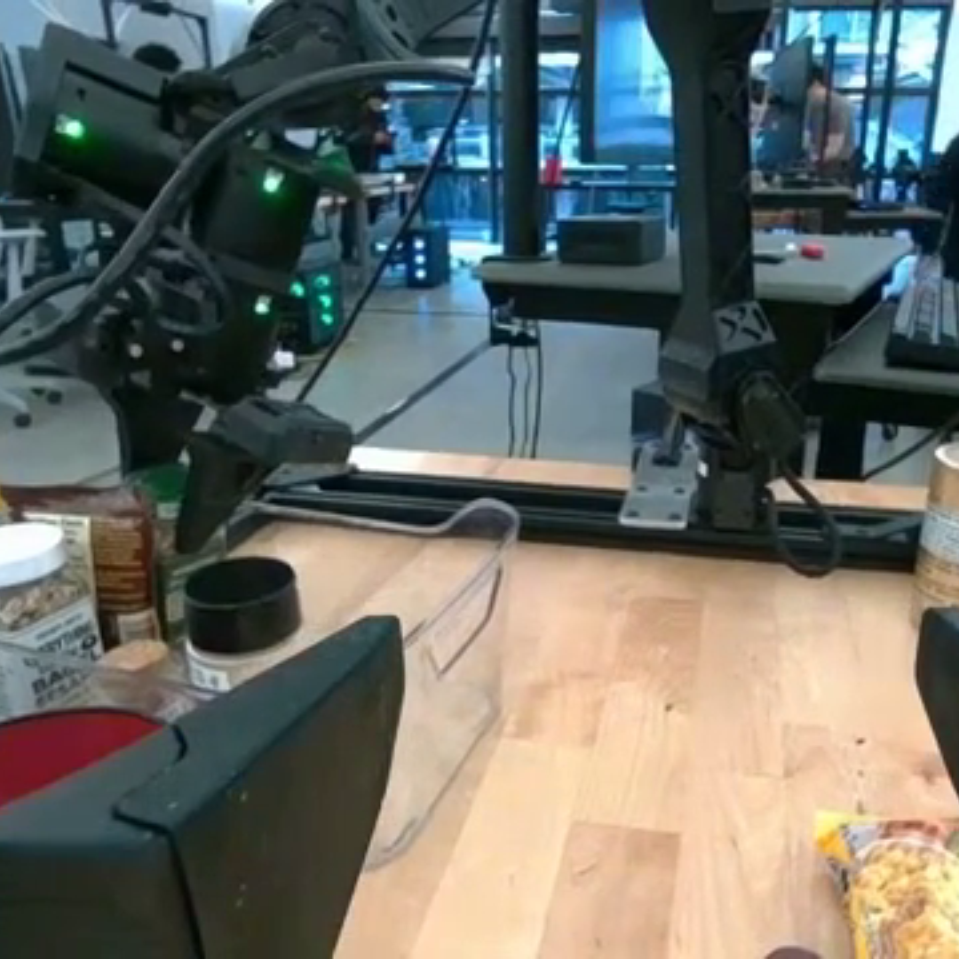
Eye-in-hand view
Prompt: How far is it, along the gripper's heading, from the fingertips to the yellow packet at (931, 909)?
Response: ~12.6 cm.

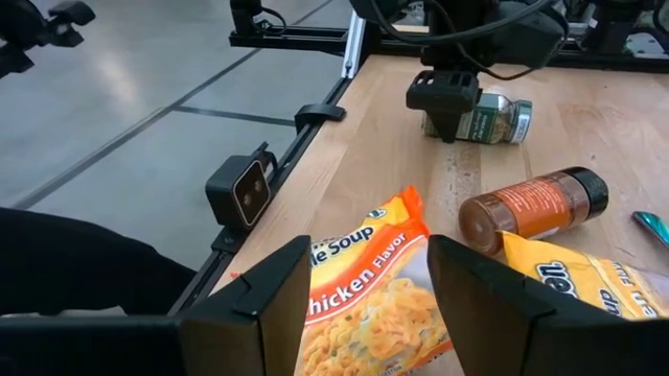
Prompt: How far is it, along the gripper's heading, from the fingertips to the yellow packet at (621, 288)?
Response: ~5.2 cm.

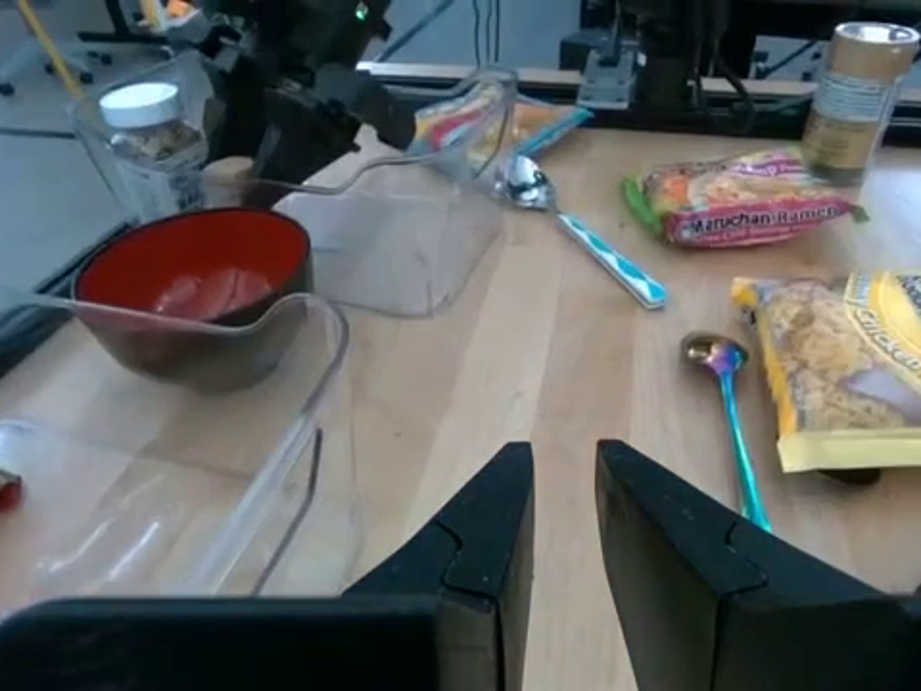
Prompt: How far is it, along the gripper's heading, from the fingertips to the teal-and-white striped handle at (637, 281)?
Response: ~28.4 cm.

